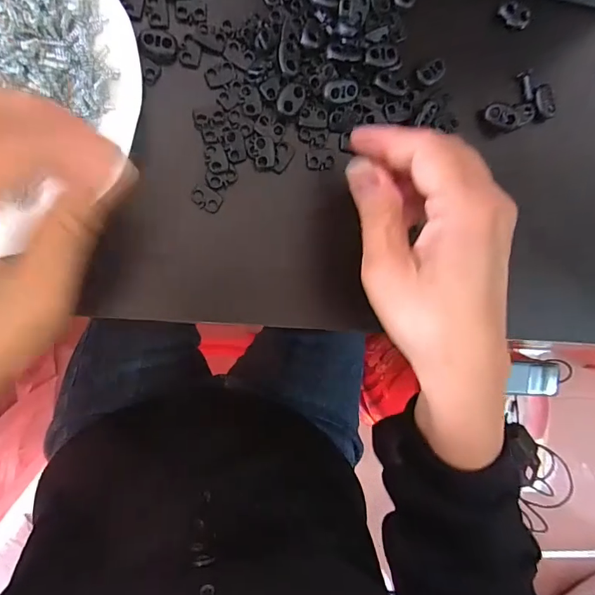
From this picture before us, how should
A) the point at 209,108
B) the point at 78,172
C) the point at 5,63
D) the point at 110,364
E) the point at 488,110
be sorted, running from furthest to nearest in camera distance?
the point at 110,364
the point at 488,110
the point at 209,108
the point at 5,63
the point at 78,172

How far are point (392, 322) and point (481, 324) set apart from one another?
0.04m

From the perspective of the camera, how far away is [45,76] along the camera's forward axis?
212 mm

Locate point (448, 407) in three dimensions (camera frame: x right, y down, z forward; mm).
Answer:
(77, 58, 240)

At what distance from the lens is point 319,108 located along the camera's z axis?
26.9cm

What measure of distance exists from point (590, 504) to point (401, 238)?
96.9cm

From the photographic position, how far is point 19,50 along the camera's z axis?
20.6 cm

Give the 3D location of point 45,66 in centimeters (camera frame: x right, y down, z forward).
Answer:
(-12.8, -11.7, 21.0)

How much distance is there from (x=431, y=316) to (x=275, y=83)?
161 mm

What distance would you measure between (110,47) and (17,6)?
0.05m

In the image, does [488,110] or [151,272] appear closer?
[488,110]

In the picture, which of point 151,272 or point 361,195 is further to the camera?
point 151,272

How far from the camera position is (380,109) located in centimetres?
28.0

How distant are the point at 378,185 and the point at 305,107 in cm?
7.8

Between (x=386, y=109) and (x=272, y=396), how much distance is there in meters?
0.30

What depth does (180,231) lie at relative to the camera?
1.154 feet

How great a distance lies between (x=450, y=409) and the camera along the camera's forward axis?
0.24 metres

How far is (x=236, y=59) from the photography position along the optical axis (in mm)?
257

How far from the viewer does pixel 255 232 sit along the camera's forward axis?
1.207ft

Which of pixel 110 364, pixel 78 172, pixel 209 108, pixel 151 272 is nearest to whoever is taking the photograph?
pixel 78 172

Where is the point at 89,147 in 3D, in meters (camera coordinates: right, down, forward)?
(-0.075, -0.053, 0.149)

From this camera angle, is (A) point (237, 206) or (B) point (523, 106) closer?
(B) point (523, 106)

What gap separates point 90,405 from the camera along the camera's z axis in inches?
16.59
